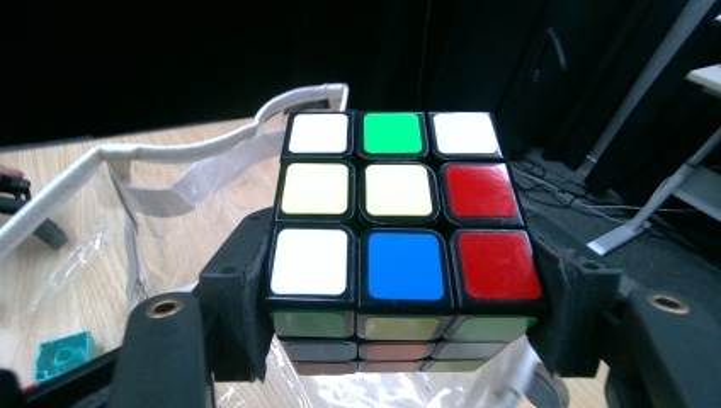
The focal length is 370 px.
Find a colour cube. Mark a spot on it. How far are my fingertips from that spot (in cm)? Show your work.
Where the fingertips would meet: pixel (389, 225), depth ≈ 11.2 cm
Colour cube: pixel (403, 284), depth ≈ 7.4 cm
Ahead = object depth - fingertip depth = 7.4 - 11.2 = -3.8 cm
Right of the fingertips ≈ 0.0 cm
Down from the fingertips ≈ 1.0 cm
Distance = √(ahead² + right² + down²) = √((-3.8)² + 0.0² + 1.0²) = 3.9 cm
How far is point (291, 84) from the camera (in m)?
1.449
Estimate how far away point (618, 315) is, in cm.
6.7
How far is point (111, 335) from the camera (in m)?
0.314
